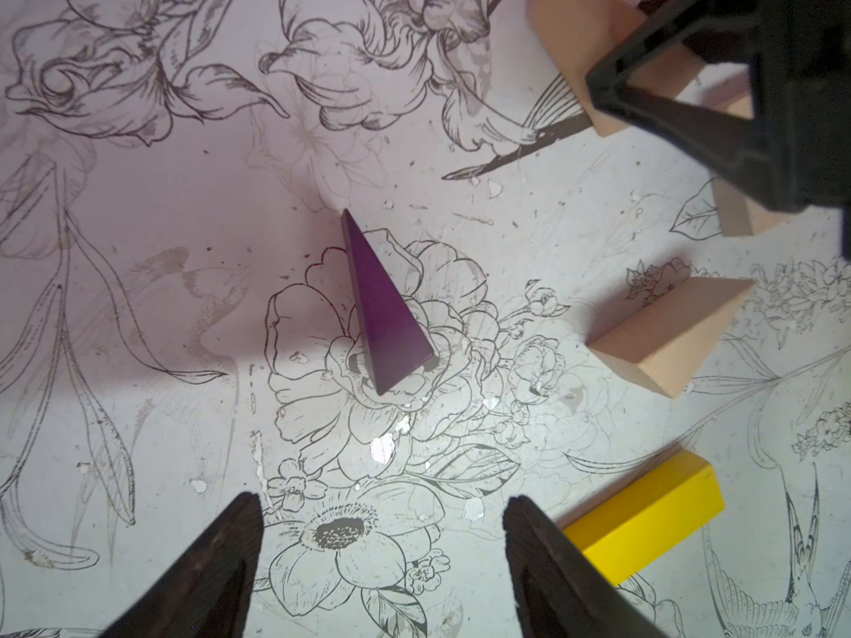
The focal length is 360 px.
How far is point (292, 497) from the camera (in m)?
0.16
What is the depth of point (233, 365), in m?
0.15
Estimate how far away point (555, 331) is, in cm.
17.3
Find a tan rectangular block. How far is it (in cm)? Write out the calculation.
Location: (656, 349)
Edges: (659, 298), (702, 364)
Apparent size = √((702 - 659)² + (364 - 298)²) = 79 px
Actual size ≈ 3.4 cm
Distance = focal length × actual size / apparent size = 360 × 3.4 / 79 = 15.5 cm
